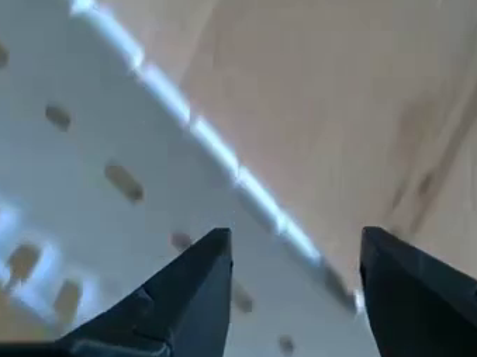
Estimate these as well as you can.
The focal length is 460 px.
fingertip distance (the white channel strip at (x=18, y=73)): 8.6 cm.
